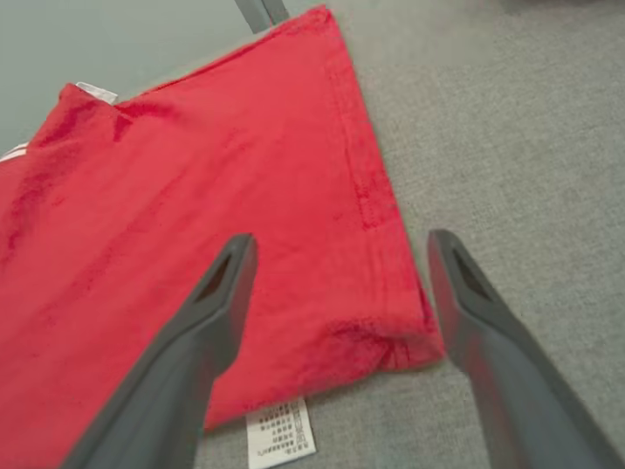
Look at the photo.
The estimated depth of point (523, 185) from the camera is 0.172 m.
The camera sees point (604, 398) at a depth of 0.128 m.
Of point (30, 48) and point (470, 17), the one nearer the lens is point (470, 17).
In camera coordinates, point (379, 387) has a depth of 0.155 m.
